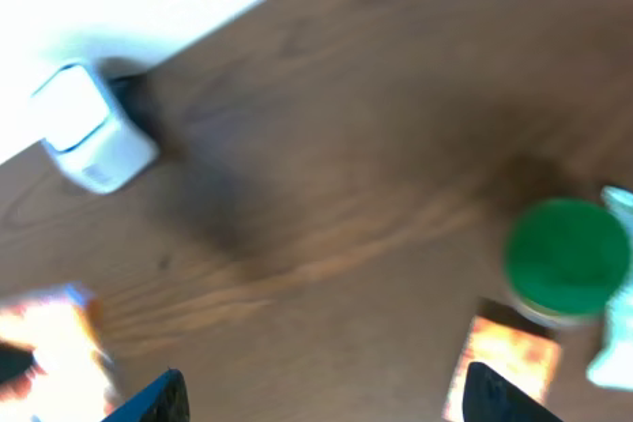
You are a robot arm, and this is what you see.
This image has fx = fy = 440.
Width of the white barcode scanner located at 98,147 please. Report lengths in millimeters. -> 96 mm
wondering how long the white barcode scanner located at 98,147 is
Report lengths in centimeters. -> 13.7 cm
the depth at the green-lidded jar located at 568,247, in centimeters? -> 24.5 cm
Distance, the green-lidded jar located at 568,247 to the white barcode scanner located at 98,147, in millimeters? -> 451 mm
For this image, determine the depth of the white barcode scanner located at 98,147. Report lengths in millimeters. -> 472 mm
